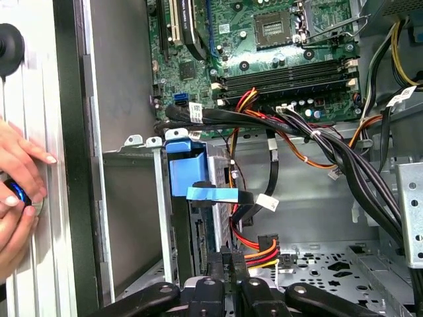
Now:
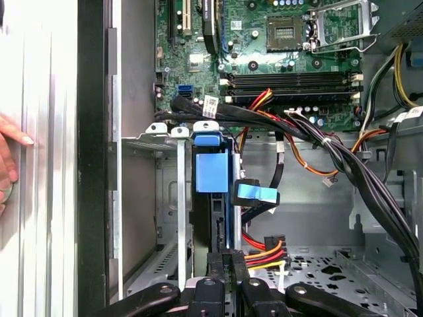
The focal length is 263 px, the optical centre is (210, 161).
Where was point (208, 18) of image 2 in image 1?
[187, 28]
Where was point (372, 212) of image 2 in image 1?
[361, 204]
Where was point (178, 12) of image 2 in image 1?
[168, 25]
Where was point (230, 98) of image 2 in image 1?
[221, 100]
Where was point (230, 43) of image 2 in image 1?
[219, 47]
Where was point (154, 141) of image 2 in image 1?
[140, 151]
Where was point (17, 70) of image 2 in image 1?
[39, 99]
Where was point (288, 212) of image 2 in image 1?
[295, 209]
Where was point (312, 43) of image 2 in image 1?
[302, 34]
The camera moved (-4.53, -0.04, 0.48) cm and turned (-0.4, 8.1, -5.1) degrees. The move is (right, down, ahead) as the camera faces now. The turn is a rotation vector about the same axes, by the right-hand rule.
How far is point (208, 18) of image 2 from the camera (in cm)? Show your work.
Same point in image 1: (187, 28)
Lens distortion: small
Without the rotation = (187, 28) rotated by (0.4, -8.1, 5.1) degrees = (161, 20)
Parallax in x = 161 - 208 = -47 px
Pixels from centre = 161 - 210 = -49 px
Depth = (focal length * move right - pixels from centre * move ahead) / parallax = (263 * (-4.53) - (-49) * 0.48) / (-47) = (-1191.39 - (-23.52)) / (-47) = -1167.87 / (-47) = 24.8 cm
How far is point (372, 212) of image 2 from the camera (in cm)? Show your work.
Same point in image 1: (361, 204)
Lens distortion: small
Without the rotation = (361, 204) rotated by (0.4, -8.1, 5.1) degrees = (311, 210)
Parallax in x = 311 - 372 = -61 px
Pixels from centre = 311 - 210 = 101 px
Depth = (focal length * move right - pixels from centre * move ahead) / parallax = (263 * (-4.53) - 101 * 0.48) / (-61) = (-1191.39 - 48.48) / (-61) = -1239.87 / (-61) = 20.3 cm
